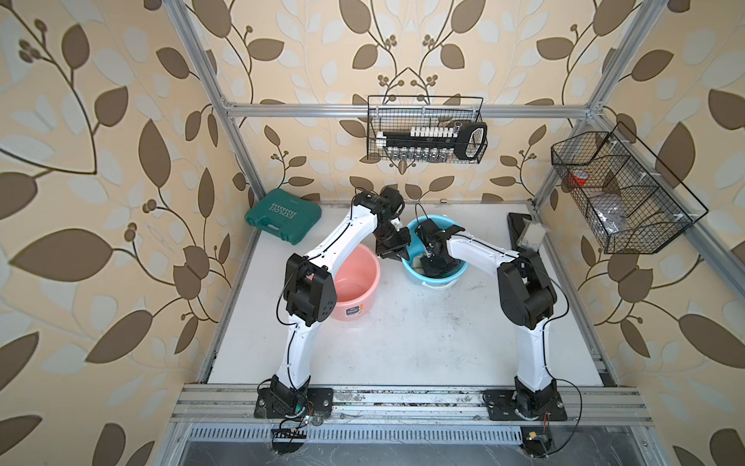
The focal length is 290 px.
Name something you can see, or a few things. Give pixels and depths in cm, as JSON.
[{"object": "aluminium front rail", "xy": [194, 406], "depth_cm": 76.1}, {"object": "black socket set holder", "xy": [417, 143], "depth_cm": 85.7}, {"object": "green plastic tool case", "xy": [290, 215], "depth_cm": 111.6}, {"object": "silver foil bag", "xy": [613, 218], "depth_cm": 73.5}]
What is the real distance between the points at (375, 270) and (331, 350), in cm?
27.8
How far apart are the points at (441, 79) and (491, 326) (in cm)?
77.9
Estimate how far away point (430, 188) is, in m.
1.21
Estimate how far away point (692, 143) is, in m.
0.64
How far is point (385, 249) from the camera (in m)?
0.79
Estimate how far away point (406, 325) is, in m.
0.90
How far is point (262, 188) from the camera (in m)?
1.20
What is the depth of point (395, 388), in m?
0.78
